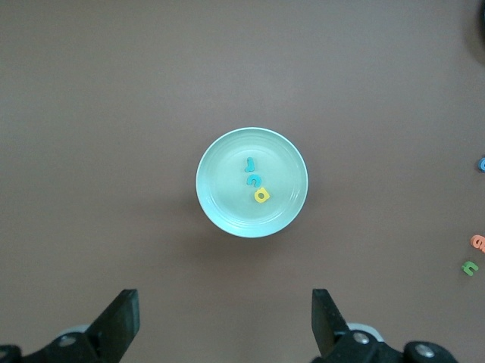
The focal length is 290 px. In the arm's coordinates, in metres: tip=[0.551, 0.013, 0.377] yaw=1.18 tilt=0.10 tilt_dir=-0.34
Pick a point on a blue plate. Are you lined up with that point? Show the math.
Blue plate: pixel (256, 156)
Going straight down, the gripper lands at: (238, 179)
Offset right in the picture: about 0.034 m
Offset up in the picture: about 0.040 m
Picture right, in the arm's axes = (cos(yaw), sin(yaw)) = (cos(1.18), sin(1.18)) = (0.381, 0.925)
Picture up, in the arm's axes = (-sin(yaw), cos(yaw)) = (-0.925, 0.381)
Move = offset right * picture right + offset up * picture up = 0.034 * (0.381, 0.925) + 0.040 * (-0.925, 0.381) = (-0.024, 0.047) m
Target = tip + move = (0.551, 0.013) + (-0.024, 0.047) = (0.527, 0.060) m
Length of the move = sqrt((-0.024)^2 + 0.047^2) = 0.053 m
Lined up (within 0.02 m)? 0.053 >= 0.02, so no
